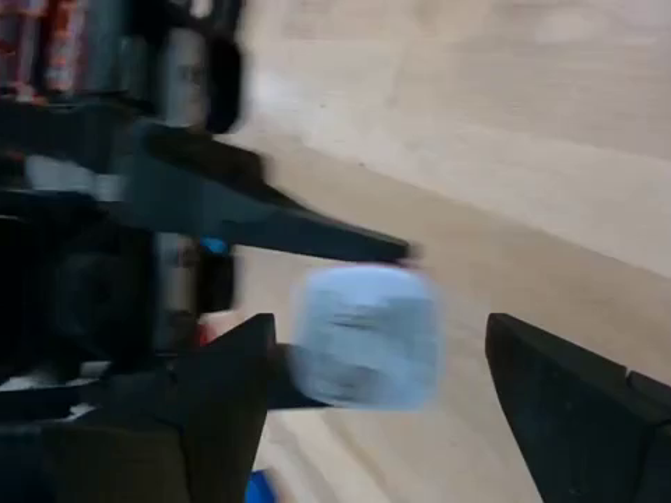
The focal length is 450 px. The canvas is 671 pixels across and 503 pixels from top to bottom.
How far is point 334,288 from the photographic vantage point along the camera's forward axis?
0.310 feet

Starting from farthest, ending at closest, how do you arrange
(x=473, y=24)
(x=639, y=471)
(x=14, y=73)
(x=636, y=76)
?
1. (x=14, y=73)
2. (x=473, y=24)
3. (x=636, y=76)
4. (x=639, y=471)

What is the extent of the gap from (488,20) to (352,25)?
13.6 centimetres

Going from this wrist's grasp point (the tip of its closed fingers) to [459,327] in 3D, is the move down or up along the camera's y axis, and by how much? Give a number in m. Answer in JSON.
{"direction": "down", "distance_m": 0.025}

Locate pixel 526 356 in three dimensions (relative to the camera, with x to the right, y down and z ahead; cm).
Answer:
(3.7, 2.0, 8.7)

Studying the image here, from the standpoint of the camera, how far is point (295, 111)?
1.413ft

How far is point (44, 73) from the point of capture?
191.2 cm

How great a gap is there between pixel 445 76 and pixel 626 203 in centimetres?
14.0

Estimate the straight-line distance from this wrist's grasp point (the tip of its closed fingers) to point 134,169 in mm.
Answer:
76

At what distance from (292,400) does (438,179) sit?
205 millimetres

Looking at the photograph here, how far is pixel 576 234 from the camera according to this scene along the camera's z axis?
21.8 cm

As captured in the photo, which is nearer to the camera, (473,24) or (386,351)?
(386,351)

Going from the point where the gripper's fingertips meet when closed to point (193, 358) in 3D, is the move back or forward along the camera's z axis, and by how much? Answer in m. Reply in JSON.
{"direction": "back", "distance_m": 0.030}

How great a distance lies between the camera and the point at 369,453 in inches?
12.41

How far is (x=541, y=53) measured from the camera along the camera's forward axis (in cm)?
24.0

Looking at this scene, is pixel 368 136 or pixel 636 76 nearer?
pixel 636 76

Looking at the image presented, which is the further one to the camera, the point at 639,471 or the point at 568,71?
the point at 568,71

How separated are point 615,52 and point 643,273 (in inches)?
4.08

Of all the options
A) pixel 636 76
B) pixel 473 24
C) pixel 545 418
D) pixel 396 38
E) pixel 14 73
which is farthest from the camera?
pixel 14 73

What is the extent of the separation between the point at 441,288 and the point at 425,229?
0.039 m

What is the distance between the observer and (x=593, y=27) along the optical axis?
0.719ft

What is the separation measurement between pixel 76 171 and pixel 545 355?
0.131m

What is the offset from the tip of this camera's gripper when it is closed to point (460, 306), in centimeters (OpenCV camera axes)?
(6.3, 1.3, 15.8)

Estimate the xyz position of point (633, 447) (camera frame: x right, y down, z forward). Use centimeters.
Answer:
(4.0, 2.7, 6.0)

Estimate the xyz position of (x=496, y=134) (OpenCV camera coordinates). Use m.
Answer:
(0.091, -0.066, 0.257)

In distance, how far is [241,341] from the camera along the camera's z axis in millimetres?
87

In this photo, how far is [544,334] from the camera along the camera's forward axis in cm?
9.2
